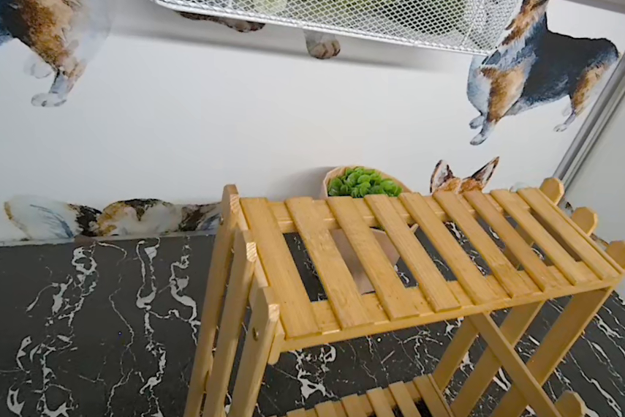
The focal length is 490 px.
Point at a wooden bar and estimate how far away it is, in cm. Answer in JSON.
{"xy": [400, 306], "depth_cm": 27.4}
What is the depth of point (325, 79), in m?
0.647
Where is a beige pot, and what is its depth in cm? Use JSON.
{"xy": [338, 233], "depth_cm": 32.2}
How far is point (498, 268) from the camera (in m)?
0.328
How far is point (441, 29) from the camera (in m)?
0.522
